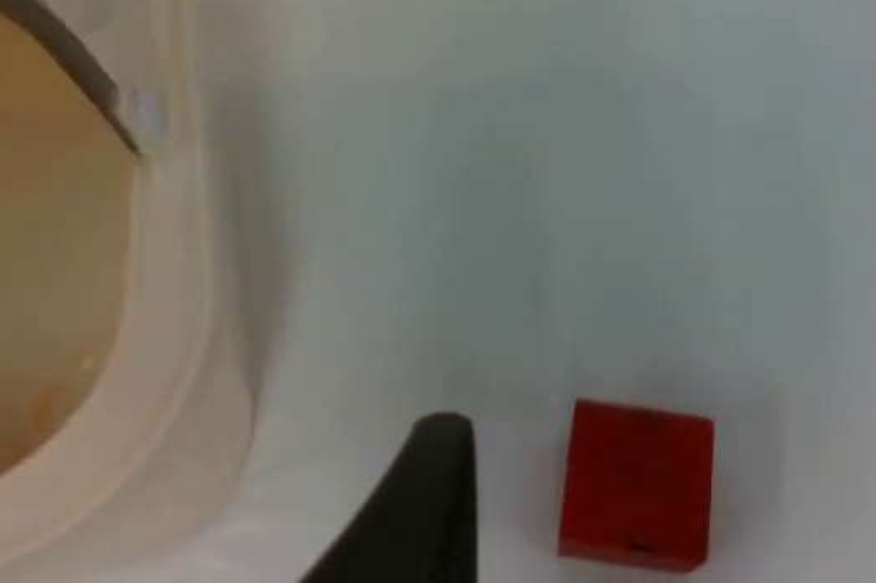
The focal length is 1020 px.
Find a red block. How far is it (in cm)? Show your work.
Position in the image: (641, 464)
Edges: (567, 477), (710, 496)
Size in the image = sqrt((710 - 567)^2 + (496 - 477)^2) = 144 px
Physical size: about 4.9 cm
Distance = focal length * physical size / size in the image = 1020 * 4.9 / 144 = 34.7 cm
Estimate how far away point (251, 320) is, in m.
0.44
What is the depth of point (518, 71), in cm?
50.0
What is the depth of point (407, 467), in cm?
10.0
